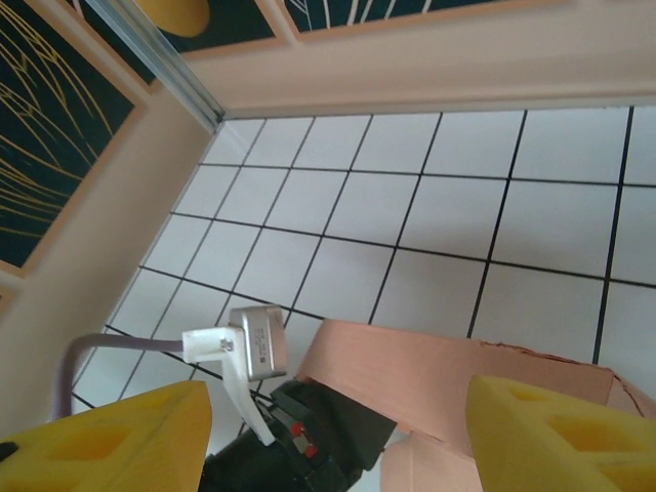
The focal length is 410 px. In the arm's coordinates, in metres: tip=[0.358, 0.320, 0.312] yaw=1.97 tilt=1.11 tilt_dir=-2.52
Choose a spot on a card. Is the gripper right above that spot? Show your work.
Card: at (451, 374)
Where the gripper would land: (490, 486)
Gap right in the picture ~ 0.017 m, ignoring height (the point only appears left of the landing spot because of the viewpoint)
Gap up in the picture ~ 0.023 m
Picture right, in the arm's axes = (cos(yaw), sin(yaw)) = (cos(1.97), sin(1.97)) = (-0.389, 0.921)
Picture up, in the arm's axes = (-sin(yaw), cos(yaw)) = (-0.921, -0.389)
Move = gap right * picture right + gap up * picture up = 0.017 * (-0.389, 0.921) + 0.023 * (-0.921, -0.389) = (-0.028, 0.007) m
Goal = tip + move = (0.358, 0.320) + (-0.028, 0.007) = (0.330, 0.327) m
Distance to move = sqrt((-0.028)**2 + 0.007**2) = 0.029 m
Lined up (within 0.02 m)? 0.029 >= 0.02, so no
